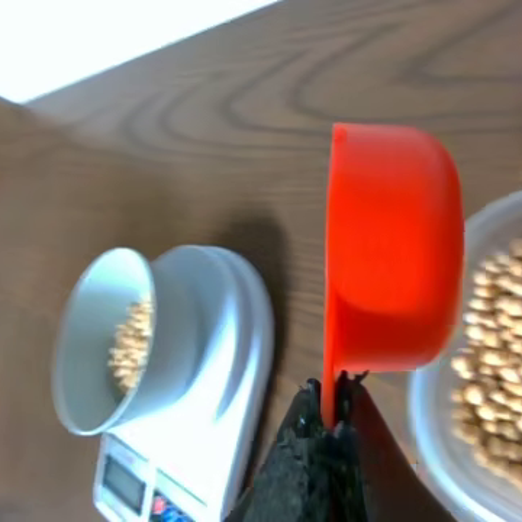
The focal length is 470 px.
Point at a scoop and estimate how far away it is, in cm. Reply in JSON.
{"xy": [396, 234], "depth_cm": 9.0}
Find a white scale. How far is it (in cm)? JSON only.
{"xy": [173, 456], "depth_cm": 32.5}
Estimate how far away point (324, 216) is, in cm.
32.3
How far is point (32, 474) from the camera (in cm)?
49.4
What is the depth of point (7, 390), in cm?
59.2
